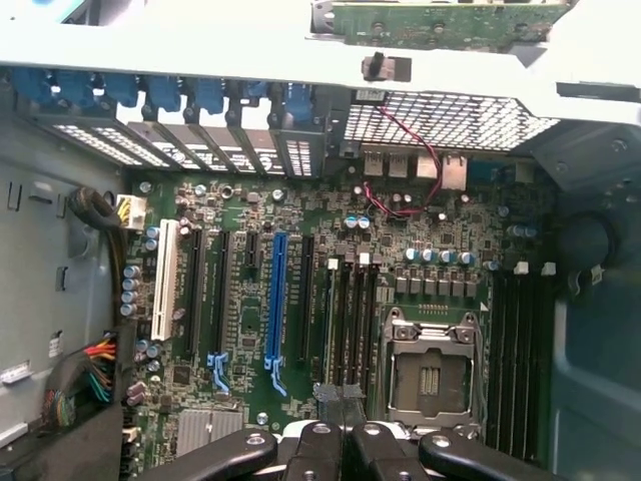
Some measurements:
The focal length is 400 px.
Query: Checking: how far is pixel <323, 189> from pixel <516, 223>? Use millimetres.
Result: 150
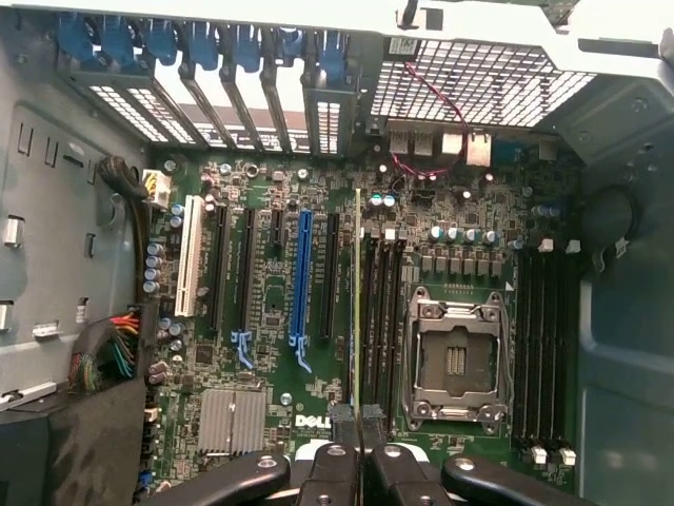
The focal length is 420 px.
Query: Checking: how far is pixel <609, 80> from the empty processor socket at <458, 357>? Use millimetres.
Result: 195
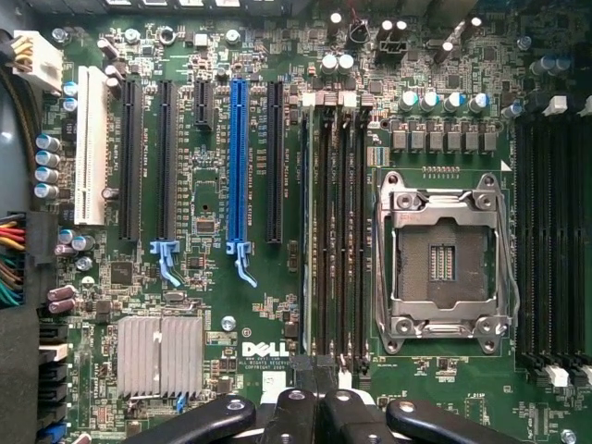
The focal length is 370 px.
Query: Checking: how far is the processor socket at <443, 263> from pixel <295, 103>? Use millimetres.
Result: 125
